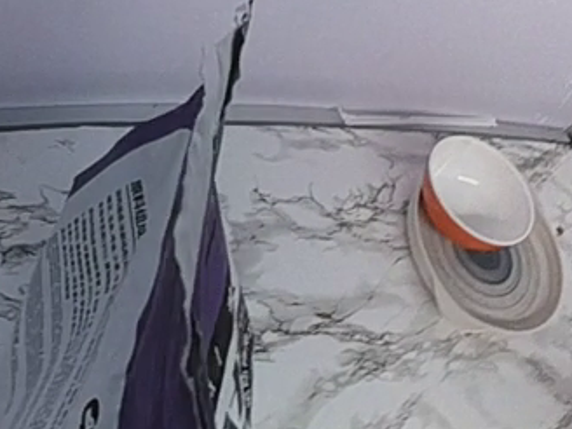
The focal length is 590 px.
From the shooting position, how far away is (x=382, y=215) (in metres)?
0.55

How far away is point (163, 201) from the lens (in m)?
0.17

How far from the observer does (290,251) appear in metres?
0.49

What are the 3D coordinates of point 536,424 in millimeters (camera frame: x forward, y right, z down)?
(494, 238, 189)

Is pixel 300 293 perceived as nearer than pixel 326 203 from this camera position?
Yes

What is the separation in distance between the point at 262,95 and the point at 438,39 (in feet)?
0.61

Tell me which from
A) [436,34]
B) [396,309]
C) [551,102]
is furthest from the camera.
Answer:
[551,102]

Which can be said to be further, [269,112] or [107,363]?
[269,112]

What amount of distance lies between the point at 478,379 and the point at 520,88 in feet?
1.17

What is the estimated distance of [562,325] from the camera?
567 mm

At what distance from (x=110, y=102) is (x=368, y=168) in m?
0.25

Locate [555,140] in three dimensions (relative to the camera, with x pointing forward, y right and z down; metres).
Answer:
(0.746, 0.367, -0.106)

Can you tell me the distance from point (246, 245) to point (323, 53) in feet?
0.66

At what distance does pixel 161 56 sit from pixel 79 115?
8.9cm

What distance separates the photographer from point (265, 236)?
1.621ft

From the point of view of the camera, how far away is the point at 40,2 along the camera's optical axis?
0.41 meters

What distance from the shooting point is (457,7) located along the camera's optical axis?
52.7 cm

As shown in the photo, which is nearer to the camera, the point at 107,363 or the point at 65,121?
the point at 107,363

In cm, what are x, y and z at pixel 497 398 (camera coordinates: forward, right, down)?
(49.4, 19.5, 16.2)

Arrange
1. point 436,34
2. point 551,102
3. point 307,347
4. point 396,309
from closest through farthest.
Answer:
point 307,347, point 396,309, point 436,34, point 551,102

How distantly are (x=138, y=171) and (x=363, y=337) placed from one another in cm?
32.8

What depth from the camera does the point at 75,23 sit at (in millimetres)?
436

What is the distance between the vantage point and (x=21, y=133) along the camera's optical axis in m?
0.47
